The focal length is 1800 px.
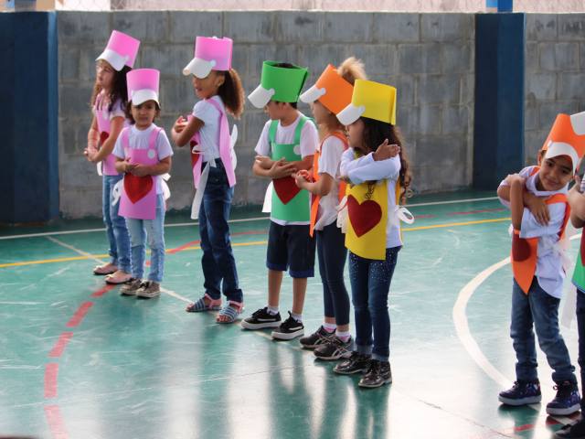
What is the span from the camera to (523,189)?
328 inches

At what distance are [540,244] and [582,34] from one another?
1462 cm

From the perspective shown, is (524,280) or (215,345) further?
(215,345)

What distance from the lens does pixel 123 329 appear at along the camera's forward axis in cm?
1098

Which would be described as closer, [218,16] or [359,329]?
[359,329]

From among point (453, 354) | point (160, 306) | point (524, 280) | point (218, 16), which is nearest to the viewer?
point (524, 280)

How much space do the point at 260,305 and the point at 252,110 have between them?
699cm

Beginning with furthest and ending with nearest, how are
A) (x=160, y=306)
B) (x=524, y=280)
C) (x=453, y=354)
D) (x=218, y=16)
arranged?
(x=218, y=16) > (x=160, y=306) > (x=453, y=354) > (x=524, y=280)

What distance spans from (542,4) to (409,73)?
10.2 ft

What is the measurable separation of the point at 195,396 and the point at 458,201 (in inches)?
444

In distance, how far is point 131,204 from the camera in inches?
484

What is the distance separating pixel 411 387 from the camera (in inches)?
357

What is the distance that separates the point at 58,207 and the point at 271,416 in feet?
30.9

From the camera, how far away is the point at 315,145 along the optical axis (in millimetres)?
10325

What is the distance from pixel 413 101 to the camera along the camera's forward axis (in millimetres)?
20391

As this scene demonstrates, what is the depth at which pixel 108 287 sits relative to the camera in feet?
42.3

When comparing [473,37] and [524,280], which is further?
[473,37]

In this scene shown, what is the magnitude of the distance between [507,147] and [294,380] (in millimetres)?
12188

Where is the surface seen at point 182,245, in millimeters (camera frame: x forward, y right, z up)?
(15484, -945, -223)

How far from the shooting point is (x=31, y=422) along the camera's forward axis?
26.7ft

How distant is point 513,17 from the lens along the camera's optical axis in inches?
825

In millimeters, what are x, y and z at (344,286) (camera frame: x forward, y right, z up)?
(10052, 288, -374)

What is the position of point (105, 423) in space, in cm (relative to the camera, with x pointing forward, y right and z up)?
(813, -84, -92)
